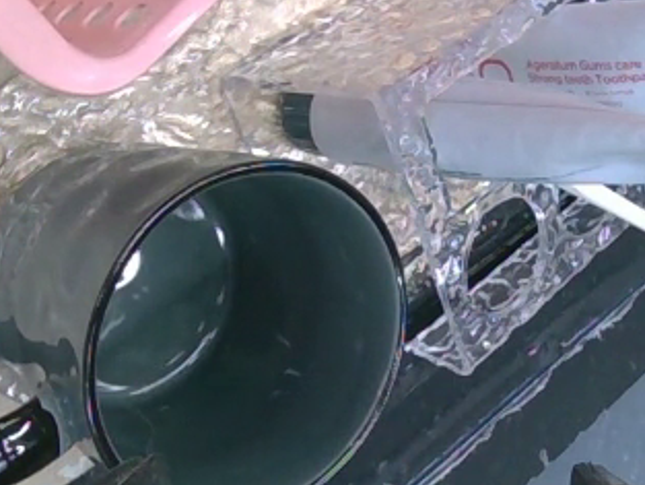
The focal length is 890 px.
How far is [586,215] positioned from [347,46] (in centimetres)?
9.7

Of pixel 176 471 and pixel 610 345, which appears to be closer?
pixel 176 471

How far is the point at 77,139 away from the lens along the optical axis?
0.276m

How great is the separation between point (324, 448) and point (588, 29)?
5.39 inches

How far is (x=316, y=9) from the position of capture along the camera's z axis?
0.317 metres

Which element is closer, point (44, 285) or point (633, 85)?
point (44, 285)

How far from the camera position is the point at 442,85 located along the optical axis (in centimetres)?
24.2

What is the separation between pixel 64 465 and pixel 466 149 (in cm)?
16.3

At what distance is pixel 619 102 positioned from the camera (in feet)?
0.827

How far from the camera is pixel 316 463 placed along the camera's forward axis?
235 mm

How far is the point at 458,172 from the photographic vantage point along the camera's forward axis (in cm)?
24.5

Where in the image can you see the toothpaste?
[641,89]

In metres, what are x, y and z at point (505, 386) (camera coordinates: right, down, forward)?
(0.086, 0.067, 0.404)

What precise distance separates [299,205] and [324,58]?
6.3 centimetres

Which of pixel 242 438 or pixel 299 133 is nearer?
pixel 242 438

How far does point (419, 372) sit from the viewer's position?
0.373m

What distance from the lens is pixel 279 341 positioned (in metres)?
0.274

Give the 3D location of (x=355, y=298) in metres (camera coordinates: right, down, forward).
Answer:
(0.010, 0.016, 0.249)
